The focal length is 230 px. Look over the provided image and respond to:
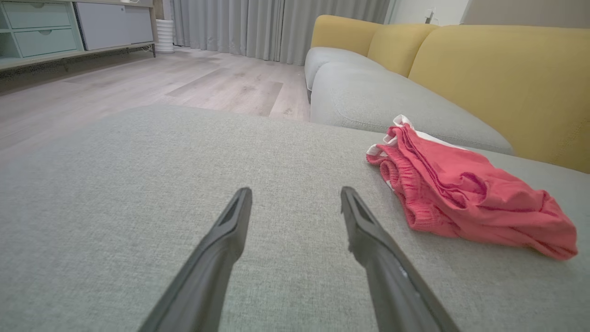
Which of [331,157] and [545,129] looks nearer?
[331,157]

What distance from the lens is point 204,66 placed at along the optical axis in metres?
2.389

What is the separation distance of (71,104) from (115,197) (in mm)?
1522

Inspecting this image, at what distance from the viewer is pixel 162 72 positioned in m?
1.950

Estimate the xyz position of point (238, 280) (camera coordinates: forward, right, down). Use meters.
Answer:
(0.152, -0.038, 0.070)

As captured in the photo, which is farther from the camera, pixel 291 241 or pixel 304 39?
pixel 304 39

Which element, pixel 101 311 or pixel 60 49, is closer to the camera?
pixel 101 311

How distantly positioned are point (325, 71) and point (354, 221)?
4.279 ft

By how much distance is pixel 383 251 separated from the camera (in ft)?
0.236

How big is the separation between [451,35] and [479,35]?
8.98 inches

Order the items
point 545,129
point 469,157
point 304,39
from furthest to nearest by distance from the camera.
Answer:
point 304,39 → point 545,129 → point 469,157

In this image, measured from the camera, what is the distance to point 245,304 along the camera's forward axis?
141 mm

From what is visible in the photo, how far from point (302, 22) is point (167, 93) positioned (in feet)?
7.943

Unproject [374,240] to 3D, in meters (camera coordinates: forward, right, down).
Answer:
(0.076, 0.027, 0.022)

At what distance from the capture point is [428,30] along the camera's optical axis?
1390 millimetres

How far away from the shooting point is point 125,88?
1501 mm

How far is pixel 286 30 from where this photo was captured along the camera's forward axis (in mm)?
3152

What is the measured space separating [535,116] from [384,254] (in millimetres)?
906

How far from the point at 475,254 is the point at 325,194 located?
0.458 feet

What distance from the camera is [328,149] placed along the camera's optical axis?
31.3 cm

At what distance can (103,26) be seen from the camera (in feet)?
5.558

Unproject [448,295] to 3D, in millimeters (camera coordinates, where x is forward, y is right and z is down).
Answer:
(160, 111, 87)

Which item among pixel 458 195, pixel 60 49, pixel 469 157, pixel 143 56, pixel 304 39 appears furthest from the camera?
pixel 304 39
